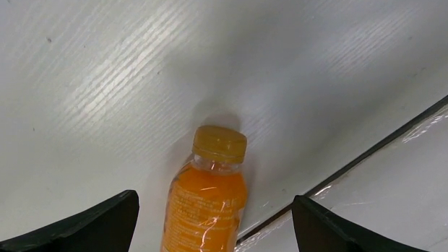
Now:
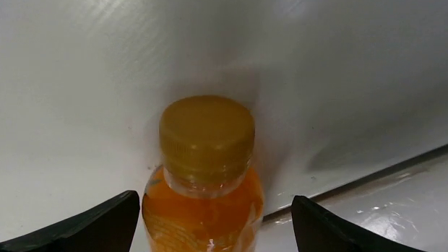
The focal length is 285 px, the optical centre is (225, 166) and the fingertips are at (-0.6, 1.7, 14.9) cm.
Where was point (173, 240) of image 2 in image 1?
[193, 208]
